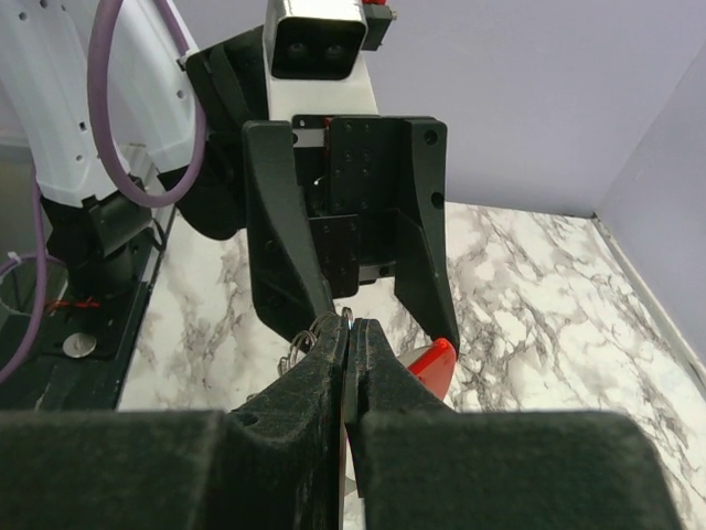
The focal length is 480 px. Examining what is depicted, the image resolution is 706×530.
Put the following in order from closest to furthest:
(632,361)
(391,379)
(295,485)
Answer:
(295,485) → (391,379) → (632,361)

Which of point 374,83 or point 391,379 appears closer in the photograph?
point 391,379

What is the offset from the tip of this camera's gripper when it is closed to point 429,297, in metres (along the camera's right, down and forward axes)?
(0.036, -0.004, 0.078)

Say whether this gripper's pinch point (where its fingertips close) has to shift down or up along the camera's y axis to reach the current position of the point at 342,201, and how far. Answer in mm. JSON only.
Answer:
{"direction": "up", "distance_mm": 52}

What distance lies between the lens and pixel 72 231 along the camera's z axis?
17.98 inches

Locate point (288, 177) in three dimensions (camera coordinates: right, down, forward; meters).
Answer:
(-0.028, -0.039, 0.216)

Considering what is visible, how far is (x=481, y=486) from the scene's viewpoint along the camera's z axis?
1.21 inches

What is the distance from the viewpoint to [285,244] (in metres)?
0.21

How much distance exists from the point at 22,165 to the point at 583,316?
81.4 cm

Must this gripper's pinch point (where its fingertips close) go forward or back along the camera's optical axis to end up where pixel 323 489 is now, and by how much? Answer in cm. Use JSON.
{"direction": "back", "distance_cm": 7.8}

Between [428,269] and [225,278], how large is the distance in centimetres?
42.0

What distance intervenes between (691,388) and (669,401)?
0.05 meters

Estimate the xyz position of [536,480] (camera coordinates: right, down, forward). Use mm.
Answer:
(12, 14, 31)

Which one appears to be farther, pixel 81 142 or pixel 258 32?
pixel 81 142

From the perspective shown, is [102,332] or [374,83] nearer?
[102,332]

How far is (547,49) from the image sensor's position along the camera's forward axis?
0.69 m

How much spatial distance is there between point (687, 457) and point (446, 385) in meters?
0.50

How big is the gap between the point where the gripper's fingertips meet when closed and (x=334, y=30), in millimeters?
141

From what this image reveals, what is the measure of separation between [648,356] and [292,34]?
651mm

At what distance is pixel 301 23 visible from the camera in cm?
20.8

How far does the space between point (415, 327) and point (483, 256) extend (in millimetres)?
196

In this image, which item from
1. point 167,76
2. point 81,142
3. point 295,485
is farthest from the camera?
point 81,142

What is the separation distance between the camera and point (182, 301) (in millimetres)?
564

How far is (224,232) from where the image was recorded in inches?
14.12

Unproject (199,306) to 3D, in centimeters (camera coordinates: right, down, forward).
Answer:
(-17.8, 4.8, 56.3)

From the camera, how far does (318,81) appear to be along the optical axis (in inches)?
9.62

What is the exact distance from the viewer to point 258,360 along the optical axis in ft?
1.72
